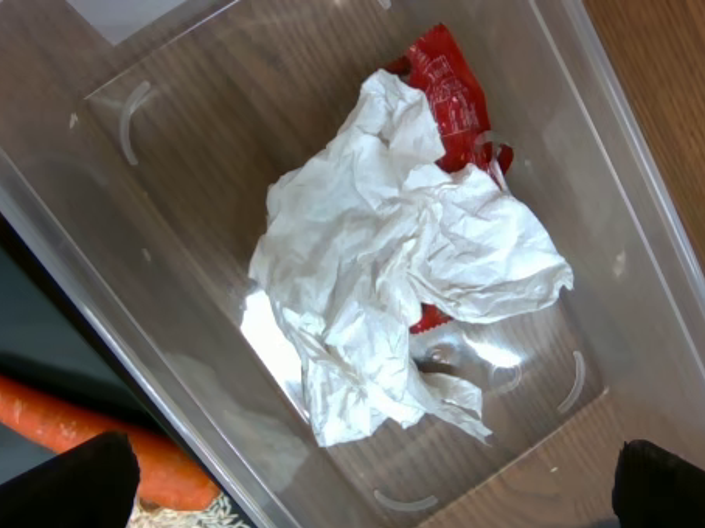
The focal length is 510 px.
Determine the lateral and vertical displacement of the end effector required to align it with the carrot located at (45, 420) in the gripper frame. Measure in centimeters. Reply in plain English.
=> To center the carrot located at (45, 420) on the tool axis, the gripper moves 15.1 cm left and 8.5 cm down.
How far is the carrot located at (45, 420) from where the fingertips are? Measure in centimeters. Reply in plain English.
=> From the fingertips, the distance to the carrot comes to 20.3 cm.
